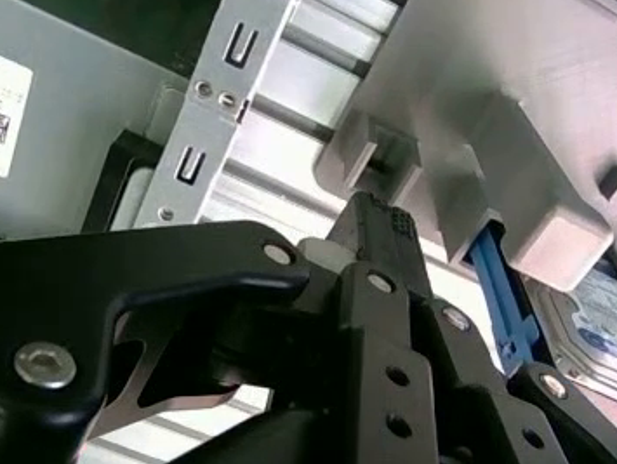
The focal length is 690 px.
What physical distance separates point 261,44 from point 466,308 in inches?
11.02

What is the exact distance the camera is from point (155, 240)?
0.105 metres

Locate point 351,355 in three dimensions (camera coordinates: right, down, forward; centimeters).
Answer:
(0.6, 1.7, 9.4)

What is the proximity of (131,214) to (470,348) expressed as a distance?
4.94 inches

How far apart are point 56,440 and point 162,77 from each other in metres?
0.148

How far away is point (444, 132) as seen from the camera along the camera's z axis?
36.4 cm

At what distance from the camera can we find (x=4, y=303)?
0.081 metres

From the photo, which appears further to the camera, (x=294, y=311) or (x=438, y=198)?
(x=438, y=198)

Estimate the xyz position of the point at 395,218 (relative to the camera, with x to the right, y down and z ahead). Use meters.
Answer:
(0.020, -0.003, 0.159)

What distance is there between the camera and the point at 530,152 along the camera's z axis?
11.25 inches

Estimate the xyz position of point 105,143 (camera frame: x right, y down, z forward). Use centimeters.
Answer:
(-6.2, -2.7, 21.3)

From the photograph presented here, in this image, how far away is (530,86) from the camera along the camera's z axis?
0.350m

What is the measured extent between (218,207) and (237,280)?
0.297 m

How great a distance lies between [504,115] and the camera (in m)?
0.335

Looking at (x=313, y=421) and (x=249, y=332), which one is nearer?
(x=313, y=421)

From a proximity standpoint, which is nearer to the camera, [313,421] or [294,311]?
[313,421]

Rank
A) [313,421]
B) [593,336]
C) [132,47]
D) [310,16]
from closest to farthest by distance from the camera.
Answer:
[313,421], [132,47], [593,336], [310,16]

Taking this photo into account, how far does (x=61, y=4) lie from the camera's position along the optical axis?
0.678 ft

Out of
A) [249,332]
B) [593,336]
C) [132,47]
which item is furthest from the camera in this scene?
[593,336]

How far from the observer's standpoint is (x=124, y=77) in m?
0.203

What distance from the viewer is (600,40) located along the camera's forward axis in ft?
1.108
